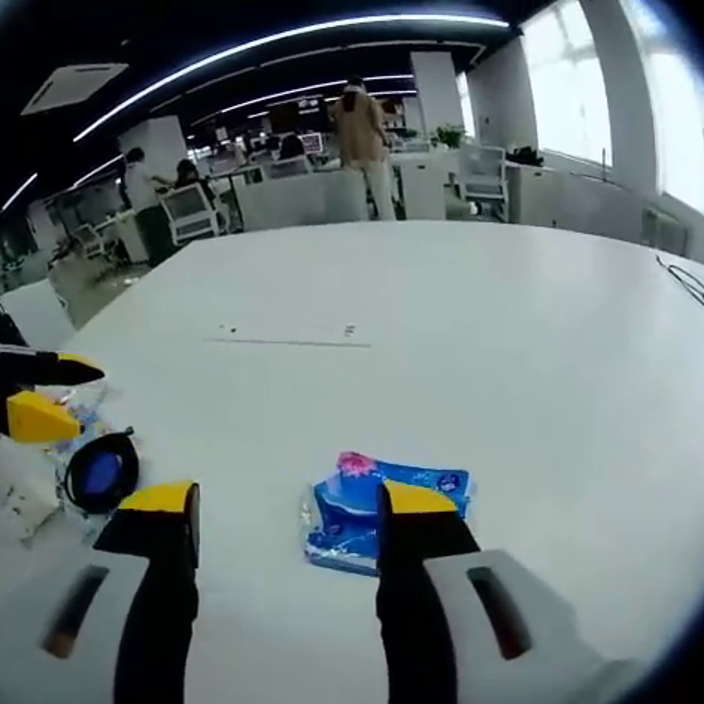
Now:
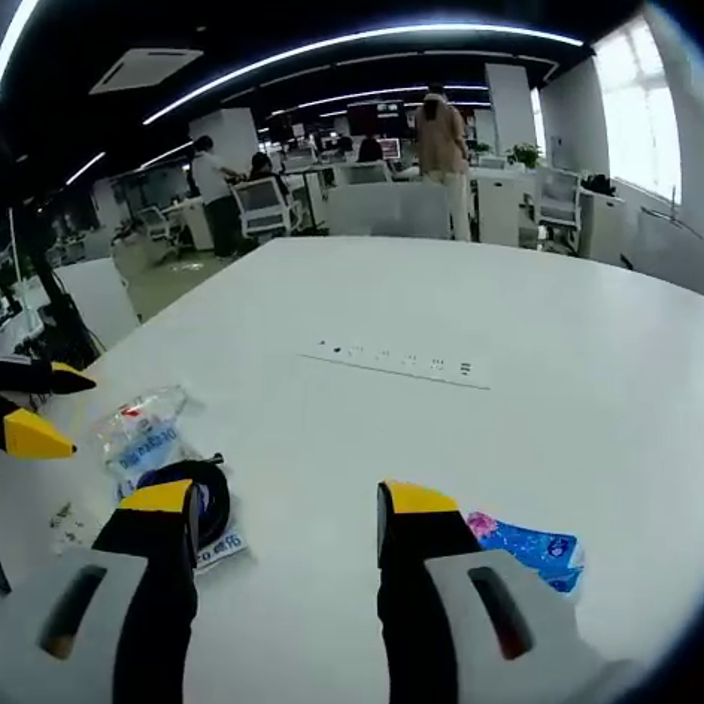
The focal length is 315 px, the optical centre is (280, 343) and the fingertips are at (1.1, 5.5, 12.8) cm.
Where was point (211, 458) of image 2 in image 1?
[122, 431]
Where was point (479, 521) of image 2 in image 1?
[354, 460]
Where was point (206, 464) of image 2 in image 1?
[119, 436]
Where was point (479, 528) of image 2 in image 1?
[356, 467]
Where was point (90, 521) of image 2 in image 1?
[32, 496]
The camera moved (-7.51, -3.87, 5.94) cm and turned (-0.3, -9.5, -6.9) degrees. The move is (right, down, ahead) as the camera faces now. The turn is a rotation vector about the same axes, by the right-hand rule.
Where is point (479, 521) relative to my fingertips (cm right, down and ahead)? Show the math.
In image 1: (354, 460)
Lens distortion: too large to triangulate
Estimated depth ≈ 20.4 cm
Right of the camera ≈ 17.6 cm
Down from the camera ≈ 15.8 cm
From the fingertips = (right, down, depth) − fingertips = (17.6, 15.8, 20.4) − (1.1, 5.5, 12.8) = (16.5, 10.3, 7.6) cm
Between the fingers? no
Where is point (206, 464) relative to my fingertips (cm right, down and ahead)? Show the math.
In image 1: (119, 436)
Lens distortion: large, but it mostly cancels out here
Corrected for the turn = (119, 436) rotated by (0.3, 9.5, 6.9) degrees = (171, 412)
Shift in y = 412 − 464 = -52 px
Pixels from centre = 412 − 343 = 69 px
Depth = (focal length × move down − pixels from centre × move ahead) / shift = (315 × (-3.87) − 69 × 5.94) / (-52) = (-1219.05 − 409.86) / (-52) = -1628.91 / (-52) = 31.3 cm
Right of the camera ≈ -7.9 cm
Down from the camera ≈ 13.0 cm
From the fingertips = (right, down, depth) − fingertips = (-7.9, 13.0, 31.3) − (1.1, 5.5, 12.8) = (-9.0, 7.5, 18.5) cm
Between the fingers? no
